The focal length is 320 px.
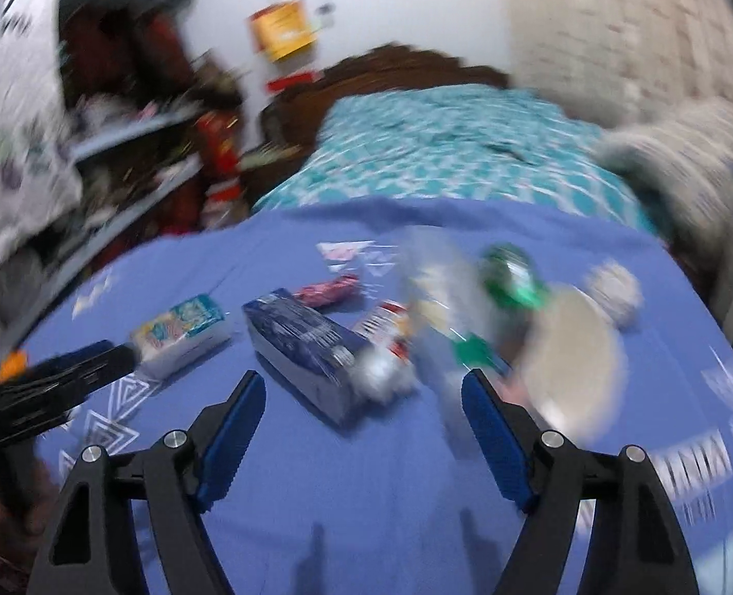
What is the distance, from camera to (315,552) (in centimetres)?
13.6

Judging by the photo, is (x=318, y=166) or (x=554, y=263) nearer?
(x=554, y=263)

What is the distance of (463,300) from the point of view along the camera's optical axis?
0.22 metres

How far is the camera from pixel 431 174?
0.77 m

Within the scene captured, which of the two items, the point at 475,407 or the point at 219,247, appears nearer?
the point at 475,407

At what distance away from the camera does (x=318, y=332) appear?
8.56 inches

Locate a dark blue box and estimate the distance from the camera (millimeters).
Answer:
(307,348), 209 millimeters

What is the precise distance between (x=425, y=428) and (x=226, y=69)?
245.3 centimetres

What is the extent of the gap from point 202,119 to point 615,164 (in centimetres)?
201.4

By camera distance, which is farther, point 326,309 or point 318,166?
point 318,166

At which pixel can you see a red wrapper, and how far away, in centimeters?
[330, 289], 32.3 centimeters

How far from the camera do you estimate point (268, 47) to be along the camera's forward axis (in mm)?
1537

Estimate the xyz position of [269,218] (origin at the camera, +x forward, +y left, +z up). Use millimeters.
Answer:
(559, 180, 148)

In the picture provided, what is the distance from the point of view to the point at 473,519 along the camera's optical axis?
0.465 feet

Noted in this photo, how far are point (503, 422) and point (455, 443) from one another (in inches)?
4.98

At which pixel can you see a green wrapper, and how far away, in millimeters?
[510, 276], 199 millimeters

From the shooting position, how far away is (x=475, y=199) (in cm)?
47.6

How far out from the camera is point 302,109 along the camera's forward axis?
1.84 meters

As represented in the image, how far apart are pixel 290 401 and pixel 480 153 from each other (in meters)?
0.97

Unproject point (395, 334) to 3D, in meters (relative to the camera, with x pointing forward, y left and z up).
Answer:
(0.256, -0.024, -0.030)
